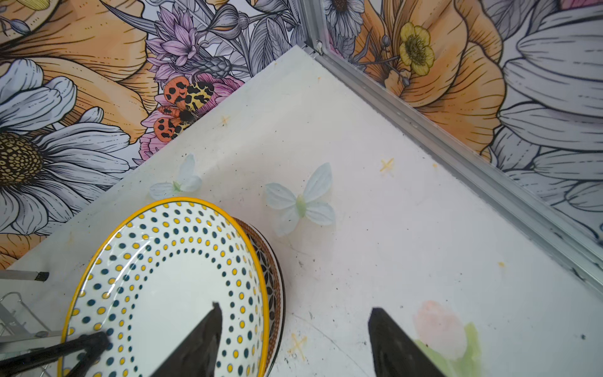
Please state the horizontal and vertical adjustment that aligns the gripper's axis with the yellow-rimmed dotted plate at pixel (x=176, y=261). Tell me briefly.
Move the gripper 0.135 m left and 0.078 m down.
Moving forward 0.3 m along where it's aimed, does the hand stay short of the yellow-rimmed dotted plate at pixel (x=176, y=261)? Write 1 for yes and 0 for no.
0
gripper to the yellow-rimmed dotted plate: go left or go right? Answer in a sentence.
Relative to my fingers, the yellow-rimmed dotted plate is on my left.
